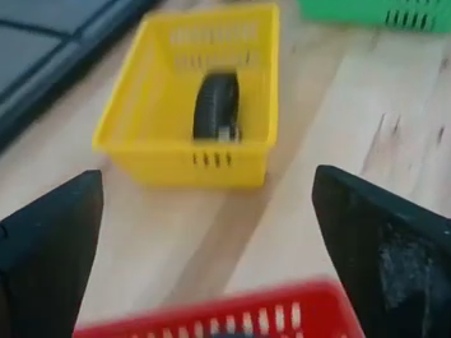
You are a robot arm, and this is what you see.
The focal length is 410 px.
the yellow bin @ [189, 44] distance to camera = 34.8 cm
